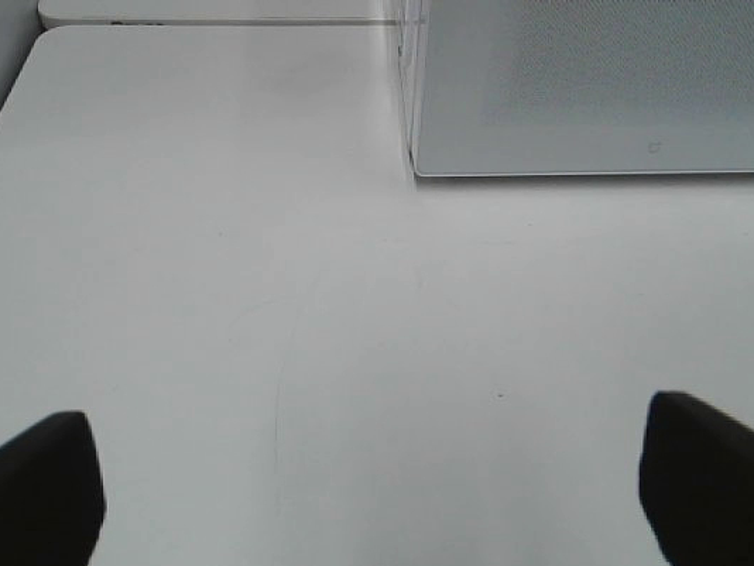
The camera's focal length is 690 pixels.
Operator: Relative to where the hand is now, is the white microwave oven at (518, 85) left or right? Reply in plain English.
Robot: Measured against the claw, the white microwave oven at (518, 85) lies right.
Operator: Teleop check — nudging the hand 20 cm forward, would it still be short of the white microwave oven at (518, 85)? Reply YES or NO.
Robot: YES
